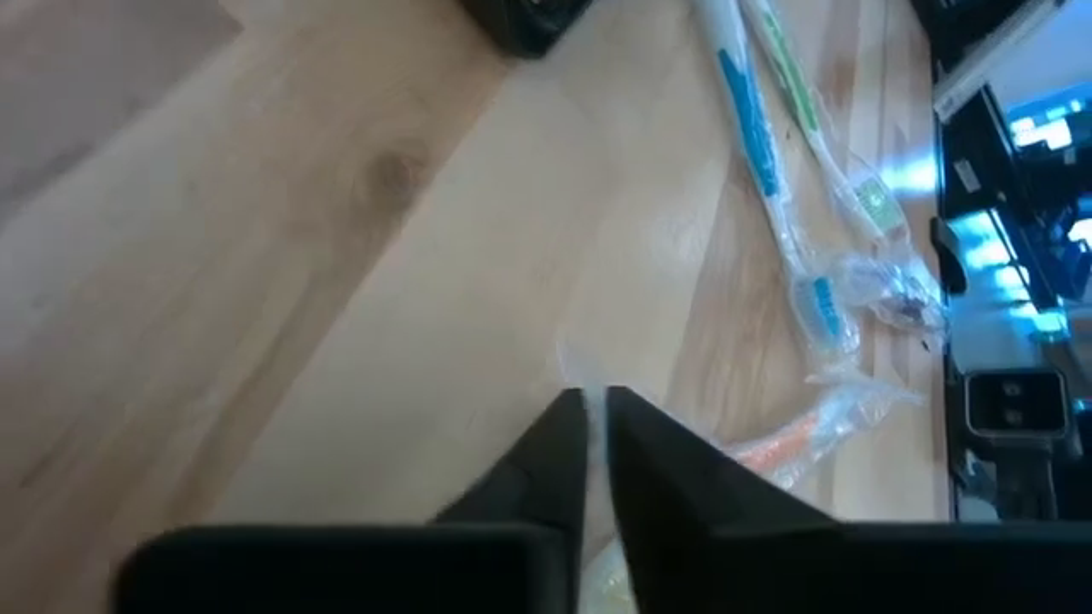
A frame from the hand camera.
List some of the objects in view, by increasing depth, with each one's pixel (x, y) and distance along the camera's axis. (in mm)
blue toothbrush in wrapper: [831, 336], 208 mm
green toothbrush in wrapper: [865, 219], 284 mm
black plastic object: [1021, 420], 296 mm
black plastic object: [944, 241], 387 mm

